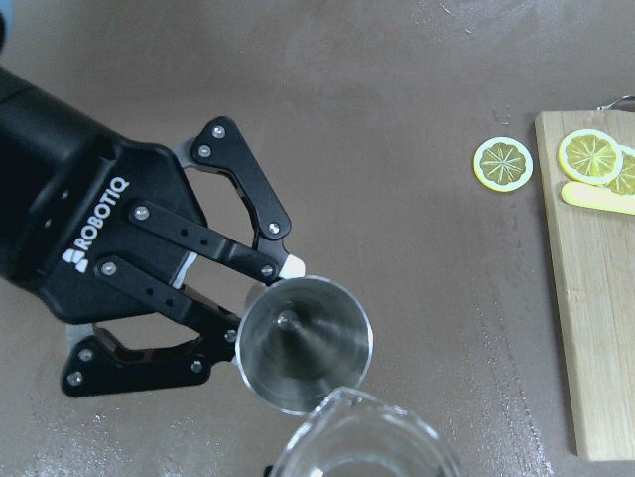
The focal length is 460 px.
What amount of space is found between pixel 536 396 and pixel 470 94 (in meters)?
0.31

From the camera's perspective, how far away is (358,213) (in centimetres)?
45.8

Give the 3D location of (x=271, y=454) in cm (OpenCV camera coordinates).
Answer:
(-4.2, 19.5, 41.1)

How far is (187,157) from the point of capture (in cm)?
20.2

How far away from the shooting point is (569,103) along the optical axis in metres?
0.48

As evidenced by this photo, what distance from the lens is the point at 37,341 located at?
1.419 ft

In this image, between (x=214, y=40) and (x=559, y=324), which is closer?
(x=559, y=324)

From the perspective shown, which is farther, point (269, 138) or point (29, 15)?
point (29, 15)

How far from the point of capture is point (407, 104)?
483mm

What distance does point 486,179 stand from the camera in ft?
1.52

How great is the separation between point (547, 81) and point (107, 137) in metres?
0.46

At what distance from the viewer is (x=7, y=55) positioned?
19.57 inches

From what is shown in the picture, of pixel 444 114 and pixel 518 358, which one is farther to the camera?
pixel 444 114

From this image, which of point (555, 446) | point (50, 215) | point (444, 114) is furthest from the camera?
point (444, 114)

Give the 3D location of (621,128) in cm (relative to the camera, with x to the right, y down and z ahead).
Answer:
(30.3, -10.8, 45.7)

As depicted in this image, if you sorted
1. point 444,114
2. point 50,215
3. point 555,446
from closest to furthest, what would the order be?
point 50,215 < point 555,446 < point 444,114

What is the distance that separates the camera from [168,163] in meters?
0.20

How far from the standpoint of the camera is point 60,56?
1.629 feet

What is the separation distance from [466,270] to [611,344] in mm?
141

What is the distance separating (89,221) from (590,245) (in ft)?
1.41

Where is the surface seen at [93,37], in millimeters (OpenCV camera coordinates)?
(-246, -219, 501)

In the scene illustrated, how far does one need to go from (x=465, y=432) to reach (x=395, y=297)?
0.14 meters

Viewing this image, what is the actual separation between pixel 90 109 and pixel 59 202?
1.193 feet
